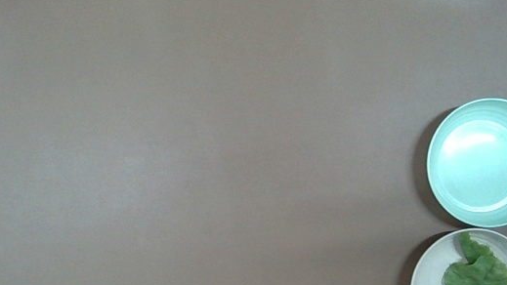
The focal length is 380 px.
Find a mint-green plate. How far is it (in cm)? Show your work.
Location: (489, 164)
Opposite edges: (490, 99), (490, 226)
Apparent size = 226 − 99 = 127 px
Real size ≈ 19.8 cm
Depth = focal length × real size ÷ apparent size = 380 × 19.8 ÷ 127 = 59.2 cm
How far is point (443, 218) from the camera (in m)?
0.602
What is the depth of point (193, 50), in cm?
58.3
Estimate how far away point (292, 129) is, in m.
0.591
